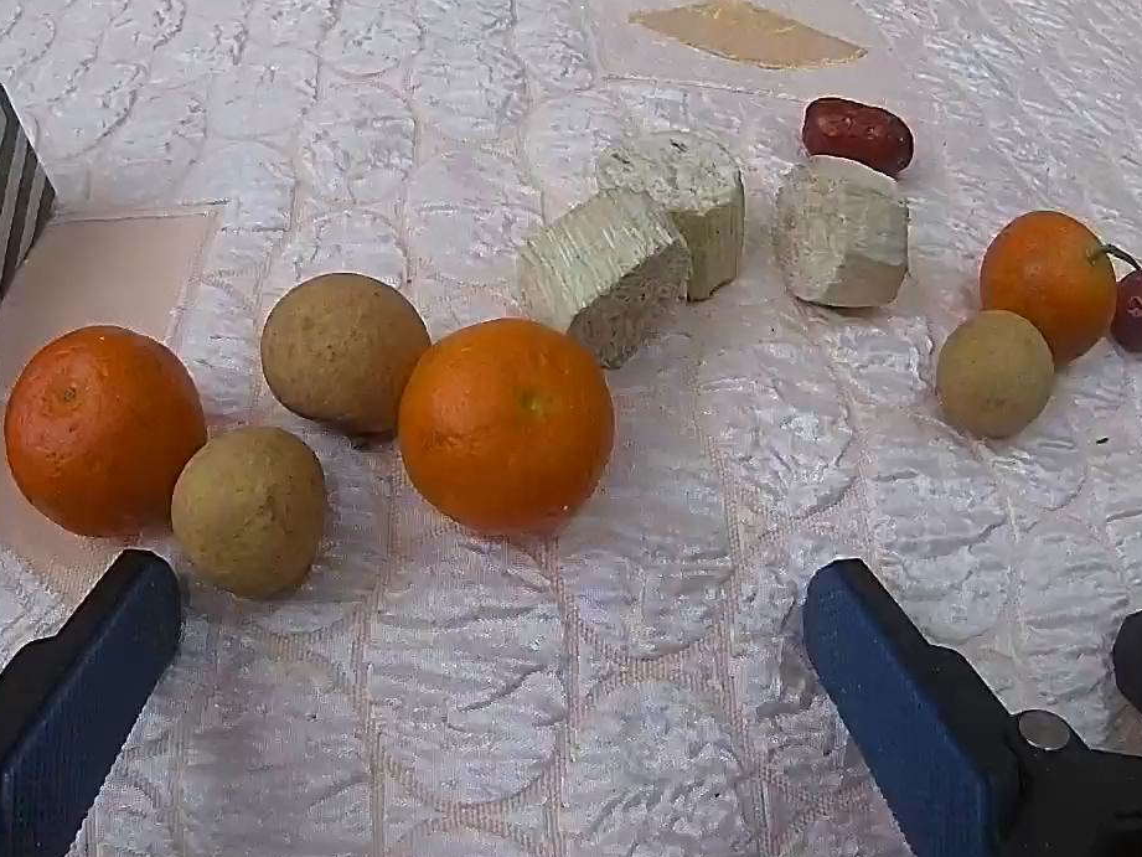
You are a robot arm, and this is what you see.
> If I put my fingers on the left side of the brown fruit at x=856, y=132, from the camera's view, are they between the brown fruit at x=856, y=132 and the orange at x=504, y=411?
Yes
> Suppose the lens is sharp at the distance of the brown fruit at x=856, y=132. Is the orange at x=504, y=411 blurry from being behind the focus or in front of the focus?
In front of the focus
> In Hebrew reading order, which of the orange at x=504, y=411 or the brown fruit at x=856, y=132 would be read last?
The orange
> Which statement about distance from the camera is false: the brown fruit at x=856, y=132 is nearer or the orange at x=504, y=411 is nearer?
The brown fruit is nearer
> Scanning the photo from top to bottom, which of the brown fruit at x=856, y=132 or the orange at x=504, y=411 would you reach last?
The orange
